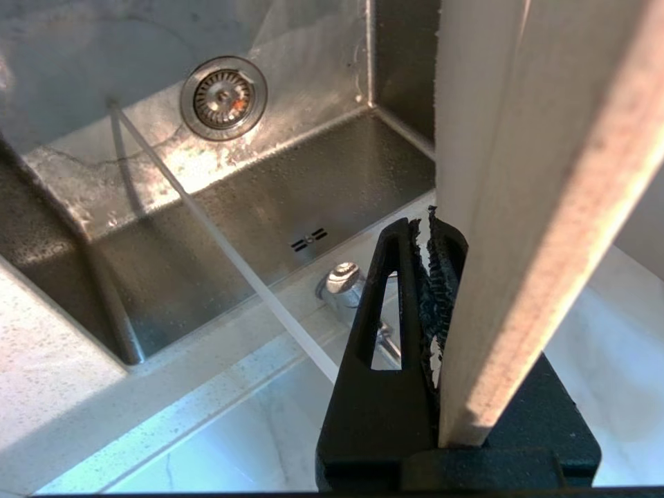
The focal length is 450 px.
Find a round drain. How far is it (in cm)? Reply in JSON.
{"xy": [224, 88], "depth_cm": 57.4}
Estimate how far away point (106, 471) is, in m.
0.510
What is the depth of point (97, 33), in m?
0.446
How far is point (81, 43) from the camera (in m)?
0.443
